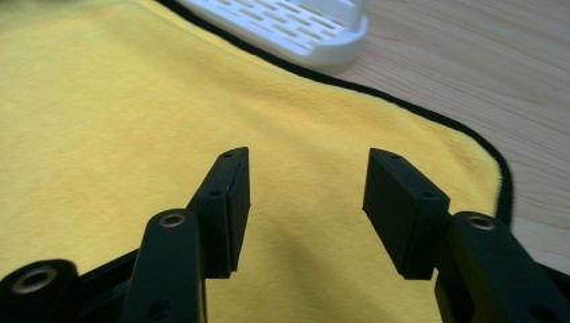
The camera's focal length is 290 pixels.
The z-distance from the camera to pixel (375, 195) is 9.6 cm.
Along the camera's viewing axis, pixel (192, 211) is 7.1 cm out.
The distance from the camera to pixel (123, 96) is 18.2 cm.
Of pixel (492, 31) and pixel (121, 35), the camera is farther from pixel (492, 31).
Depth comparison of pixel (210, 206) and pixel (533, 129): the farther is pixel (533, 129).
